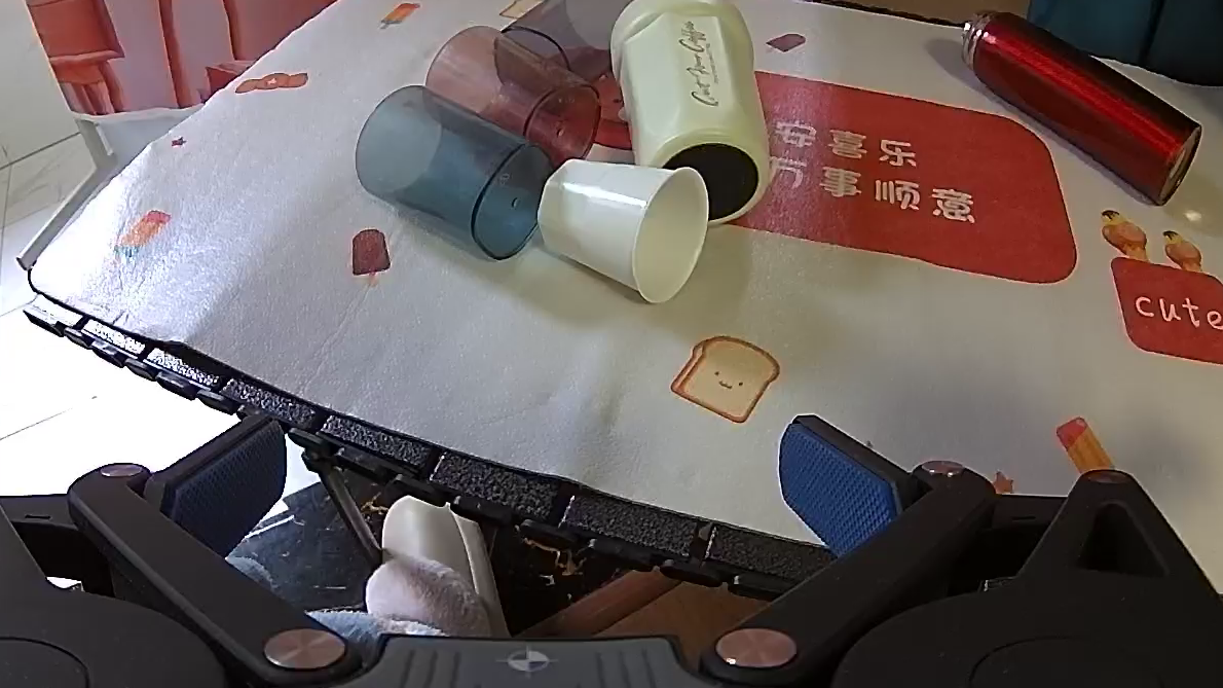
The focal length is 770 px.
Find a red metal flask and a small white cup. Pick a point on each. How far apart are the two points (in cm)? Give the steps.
Red metal flask: pixel (1082, 105), depth ≈ 41.7 cm
Small white cup: pixel (630, 228), depth ≈ 34.0 cm
Gap in the image plane ≈ 33.8 cm
Depth gap = 41.7 − 34.0 = 7.7 cm
Total distance = √(gap in the image plane² + depth gap²) = √(33.8² + 7.7²) = 34.7 cm
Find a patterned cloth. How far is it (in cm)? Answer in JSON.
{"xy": [851, 367], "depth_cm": 33.4}
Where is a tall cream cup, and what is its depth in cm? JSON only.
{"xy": [692, 95], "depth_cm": 38.5}
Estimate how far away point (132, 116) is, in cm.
117.2
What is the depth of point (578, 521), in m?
0.293
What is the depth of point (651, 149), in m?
0.383
